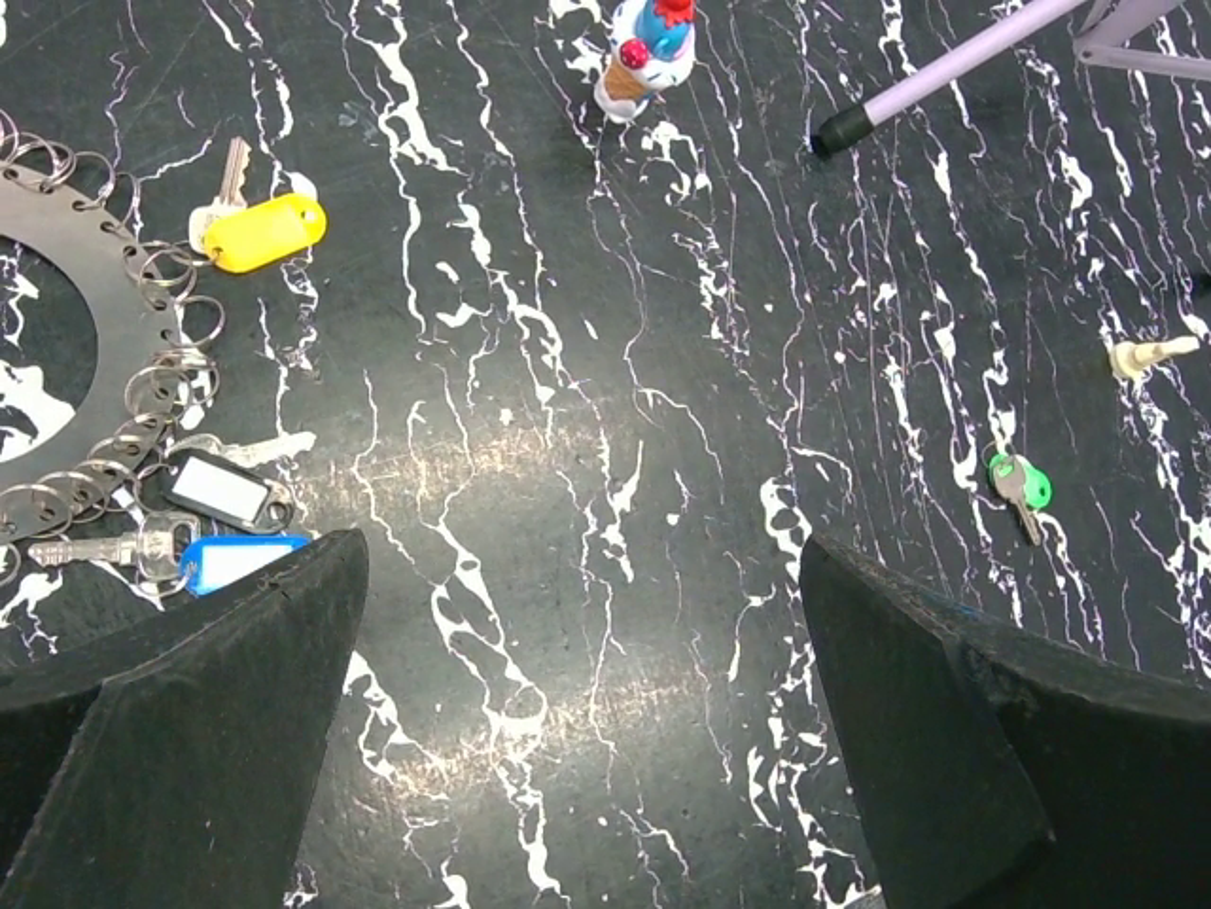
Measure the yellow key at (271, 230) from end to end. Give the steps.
True span ≈ 4.8 cm
Edges: (208, 255), (322, 212)
Span in the image = √((322 - 208)² + (255 - 212)²) = 122 px
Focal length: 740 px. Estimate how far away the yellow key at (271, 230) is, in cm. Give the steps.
Depth = focal length × true span / span in the image = 740 × 4.8 / 122 = 29.1 cm
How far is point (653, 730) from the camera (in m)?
0.32
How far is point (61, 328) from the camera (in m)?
0.27
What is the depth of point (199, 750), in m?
0.09
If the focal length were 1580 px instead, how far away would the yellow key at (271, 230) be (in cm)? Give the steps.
Depth = focal length × true span / span in the image = 1580 × 4.8 / 122 = 62.2 cm
